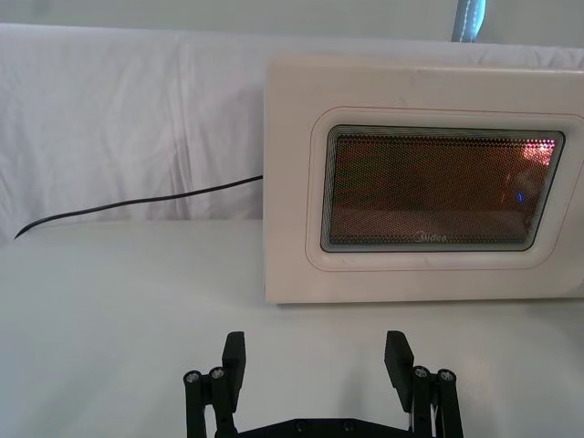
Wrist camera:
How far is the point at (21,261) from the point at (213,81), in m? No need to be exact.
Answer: It comes to 0.39m.
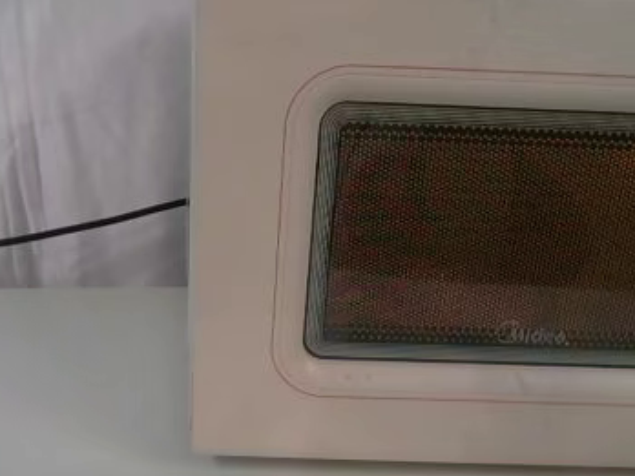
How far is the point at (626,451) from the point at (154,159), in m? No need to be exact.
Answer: It comes to 0.45m.
